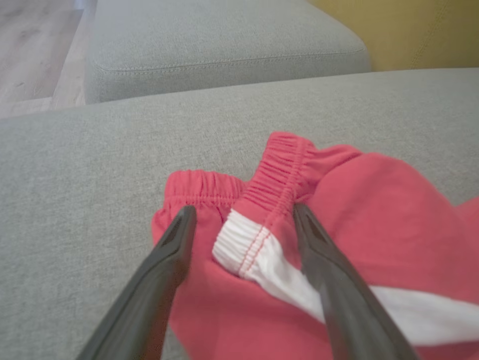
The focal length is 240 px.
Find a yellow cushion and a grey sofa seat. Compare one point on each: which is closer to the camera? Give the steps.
Yellow cushion: pixel (419, 34), depth: about 44.4 cm
Grey sofa seat: pixel (173, 45), depth: about 38.7 cm
Depths: 38.7 < 44.4
Closer to the camera: grey sofa seat
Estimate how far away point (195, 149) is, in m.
0.183
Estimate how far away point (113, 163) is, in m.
0.171
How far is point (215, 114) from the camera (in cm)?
21.8
